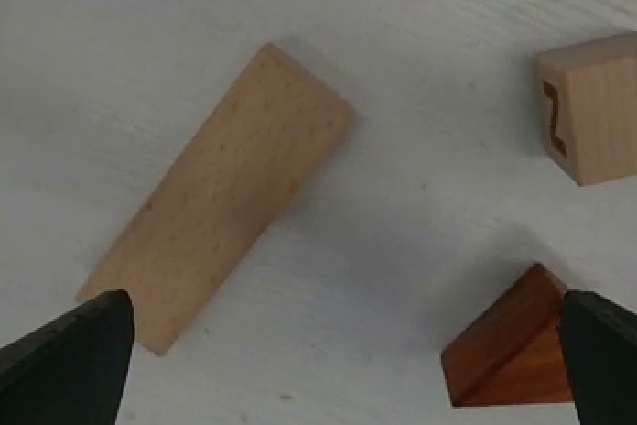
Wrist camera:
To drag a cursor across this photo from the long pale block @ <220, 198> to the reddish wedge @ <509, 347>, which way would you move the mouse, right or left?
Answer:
Right
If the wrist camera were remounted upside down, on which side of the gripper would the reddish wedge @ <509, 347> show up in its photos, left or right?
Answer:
Left
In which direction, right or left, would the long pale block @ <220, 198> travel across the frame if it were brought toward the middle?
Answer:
Right
